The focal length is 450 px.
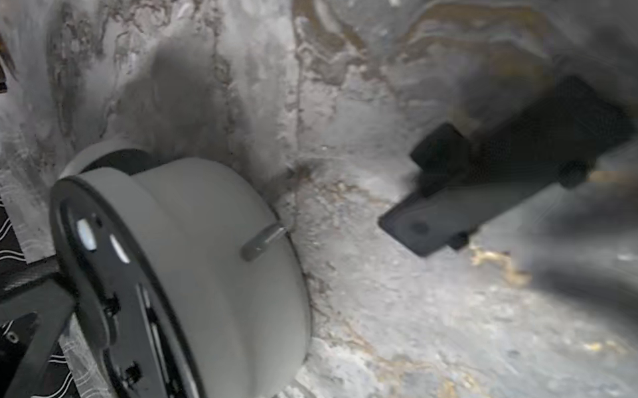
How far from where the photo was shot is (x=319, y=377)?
0.18m

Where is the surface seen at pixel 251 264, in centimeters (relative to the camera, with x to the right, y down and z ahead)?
(-2.3, 2.0, 15.1)

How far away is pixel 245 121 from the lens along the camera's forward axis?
161 mm

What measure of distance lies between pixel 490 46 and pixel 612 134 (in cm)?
2.8

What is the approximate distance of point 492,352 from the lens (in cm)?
12.0

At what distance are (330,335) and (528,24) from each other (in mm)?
118

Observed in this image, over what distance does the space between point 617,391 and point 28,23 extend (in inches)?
13.93

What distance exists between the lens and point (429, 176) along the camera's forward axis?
0.11 meters

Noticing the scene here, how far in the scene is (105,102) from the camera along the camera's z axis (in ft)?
0.79

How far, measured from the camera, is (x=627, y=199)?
8.7 cm

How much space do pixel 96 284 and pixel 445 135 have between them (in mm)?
141

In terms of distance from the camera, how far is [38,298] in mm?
184

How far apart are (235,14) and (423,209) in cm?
8.7

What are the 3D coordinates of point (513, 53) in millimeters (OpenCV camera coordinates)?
(39, -28, 92)

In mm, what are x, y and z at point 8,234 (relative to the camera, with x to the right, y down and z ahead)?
(-463, 49, 646)

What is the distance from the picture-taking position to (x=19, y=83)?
1.149 ft

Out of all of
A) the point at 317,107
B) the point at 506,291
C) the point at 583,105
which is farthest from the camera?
the point at 317,107

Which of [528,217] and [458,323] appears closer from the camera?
[528,217]

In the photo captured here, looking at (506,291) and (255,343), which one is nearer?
(506,291)

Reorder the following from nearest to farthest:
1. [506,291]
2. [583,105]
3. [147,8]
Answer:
1. [583,105]
2. [506,291]
3. [147,8]

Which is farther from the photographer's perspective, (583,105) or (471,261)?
(471,261)

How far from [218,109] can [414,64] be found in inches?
3.44

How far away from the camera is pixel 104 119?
25.0 cm
